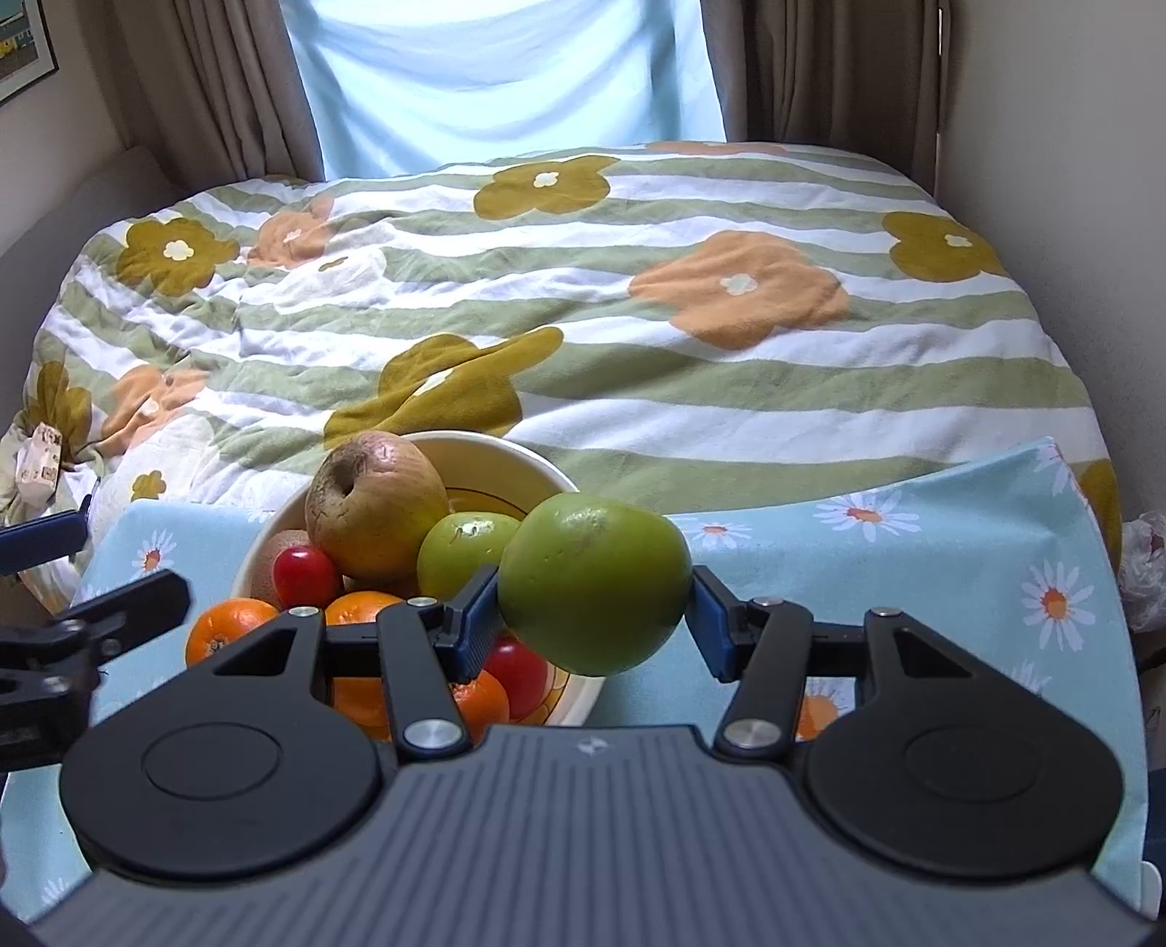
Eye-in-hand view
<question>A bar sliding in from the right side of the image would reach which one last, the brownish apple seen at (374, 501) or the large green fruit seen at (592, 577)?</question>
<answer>the brownish apple</answer>
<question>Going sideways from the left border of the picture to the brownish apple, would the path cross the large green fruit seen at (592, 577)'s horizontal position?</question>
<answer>no</answer>
